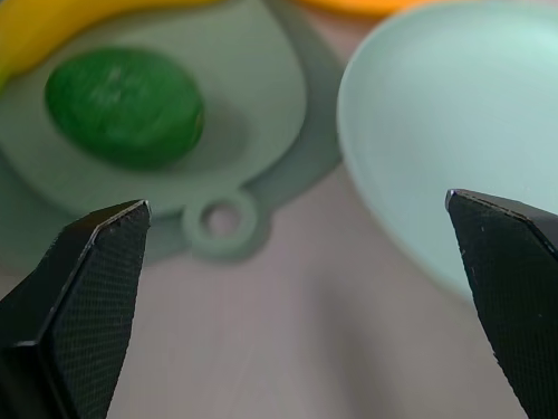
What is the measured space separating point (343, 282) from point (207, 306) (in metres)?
0.059

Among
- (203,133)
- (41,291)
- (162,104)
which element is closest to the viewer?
(41,291)

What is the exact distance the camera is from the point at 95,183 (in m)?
0.207

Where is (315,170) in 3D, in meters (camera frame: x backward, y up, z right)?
(-0.218, 0.019, 0.018)

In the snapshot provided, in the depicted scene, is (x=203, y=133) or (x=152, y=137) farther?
(x=203, y=133)

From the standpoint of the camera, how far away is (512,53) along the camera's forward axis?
25.6 centimetres

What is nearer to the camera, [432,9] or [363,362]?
[363,362]

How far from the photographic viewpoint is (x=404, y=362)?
0.178m

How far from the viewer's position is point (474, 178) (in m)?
0.216

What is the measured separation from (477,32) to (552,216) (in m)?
0.219

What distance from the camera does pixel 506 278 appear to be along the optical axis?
0.266 ft

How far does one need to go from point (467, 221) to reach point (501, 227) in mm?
12

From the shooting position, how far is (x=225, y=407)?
0.556ft

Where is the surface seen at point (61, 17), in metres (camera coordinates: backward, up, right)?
(-0.231, 0.106, -0.120)

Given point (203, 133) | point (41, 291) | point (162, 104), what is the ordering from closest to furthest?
1. point (41, 291)
2. point (162, 104)
3. point (203, 133)

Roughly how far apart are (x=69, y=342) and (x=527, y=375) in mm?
73

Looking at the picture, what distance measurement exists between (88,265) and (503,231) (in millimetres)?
72

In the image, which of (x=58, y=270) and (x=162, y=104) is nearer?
(x=58, y=270)

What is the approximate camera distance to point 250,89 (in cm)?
24.0

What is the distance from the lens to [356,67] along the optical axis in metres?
0.231

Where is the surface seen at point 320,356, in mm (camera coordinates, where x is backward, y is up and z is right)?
(-179, -59, 16)

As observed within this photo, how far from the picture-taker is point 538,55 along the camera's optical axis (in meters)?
0.256

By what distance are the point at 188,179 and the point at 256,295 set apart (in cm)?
6.5
